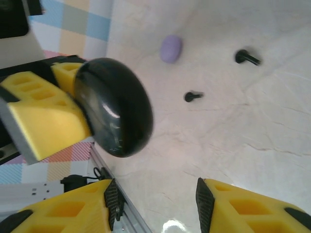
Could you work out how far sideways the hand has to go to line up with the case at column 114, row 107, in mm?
17 millimeters left
